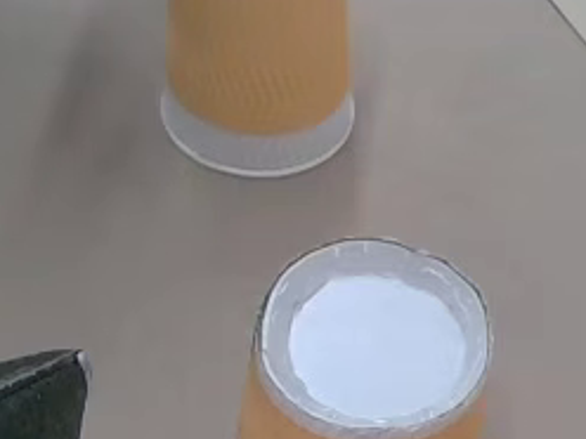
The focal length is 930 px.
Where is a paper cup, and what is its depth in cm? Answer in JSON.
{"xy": [256, 102], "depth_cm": 31.6}
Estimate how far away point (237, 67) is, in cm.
30.4
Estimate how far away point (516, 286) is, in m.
0.338
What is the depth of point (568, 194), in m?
0.365
